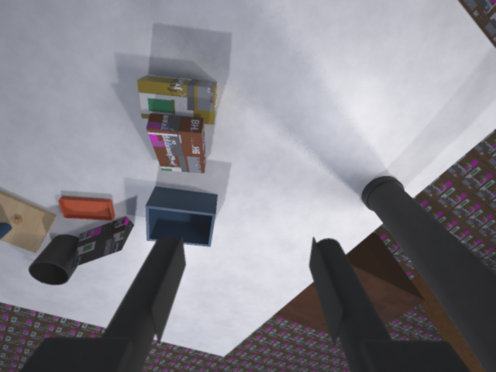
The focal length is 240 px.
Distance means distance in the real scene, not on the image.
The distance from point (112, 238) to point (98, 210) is 0.07 metres.
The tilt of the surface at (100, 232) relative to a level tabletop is 69°.
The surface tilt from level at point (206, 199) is 90°.
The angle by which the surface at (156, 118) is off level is 59°.
